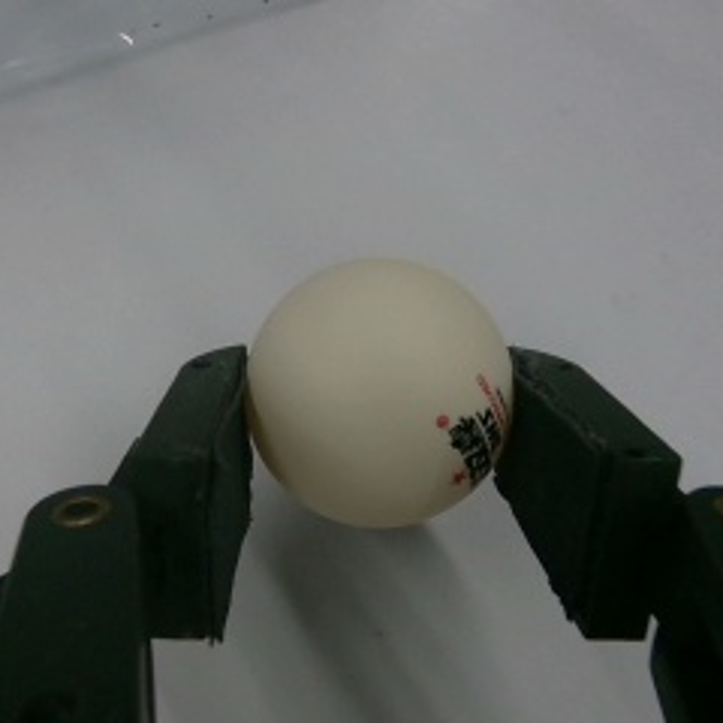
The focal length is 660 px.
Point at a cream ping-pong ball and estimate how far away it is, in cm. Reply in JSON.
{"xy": [378, 393], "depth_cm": 7.3}
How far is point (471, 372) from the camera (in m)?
0.075
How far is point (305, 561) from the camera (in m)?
0.120
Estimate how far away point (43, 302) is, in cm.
13.8
